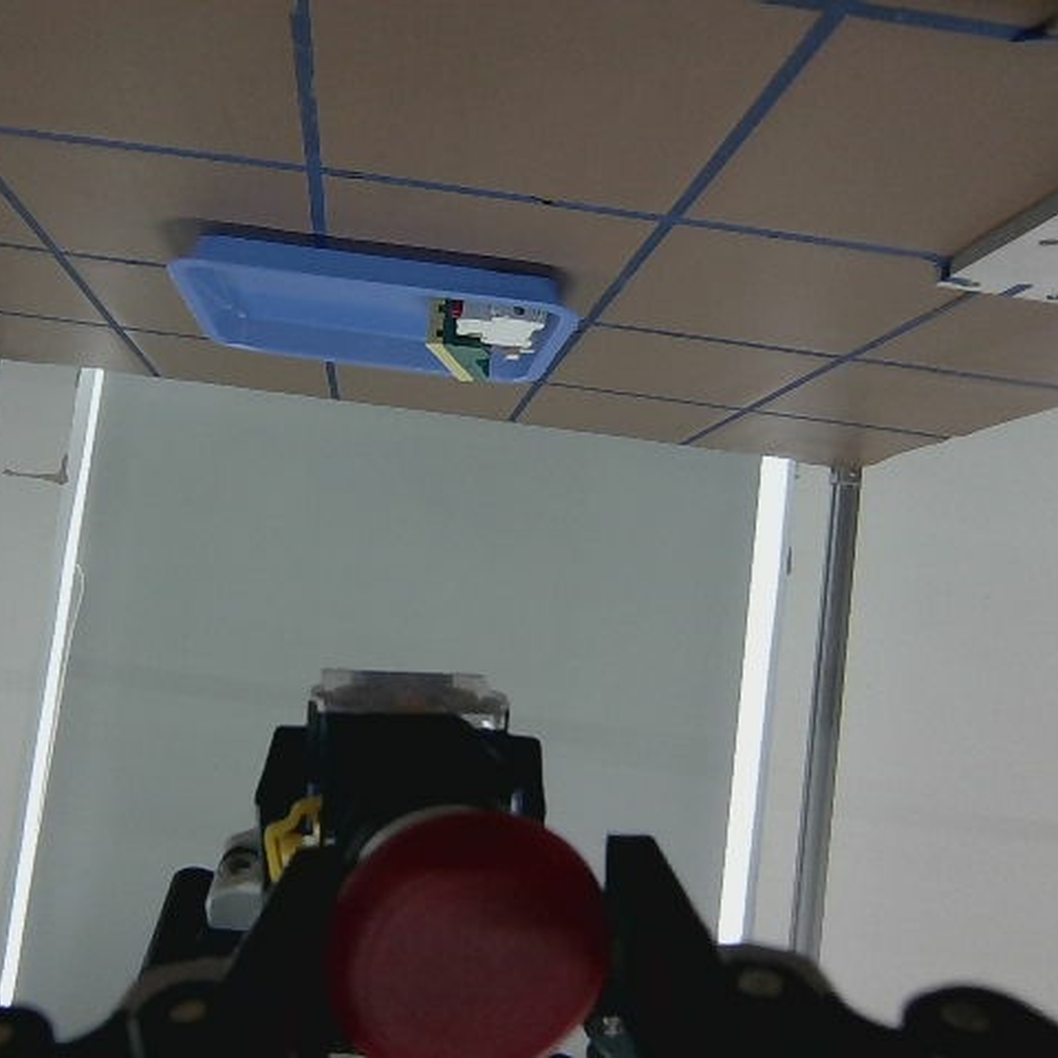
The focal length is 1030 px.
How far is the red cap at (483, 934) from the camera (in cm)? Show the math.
Actual size ≈ 3.6 cm
Edges: (331, 934), (607, 934)
Size in pixels = 607 − 331 = 276 px
Distance = focal length × actual size ÷ size in pixels = 1030 × 3.6 ÷ 276 = 13.4 cm
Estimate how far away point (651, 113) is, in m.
0.554
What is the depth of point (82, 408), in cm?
252.5
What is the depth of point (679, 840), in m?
2.468
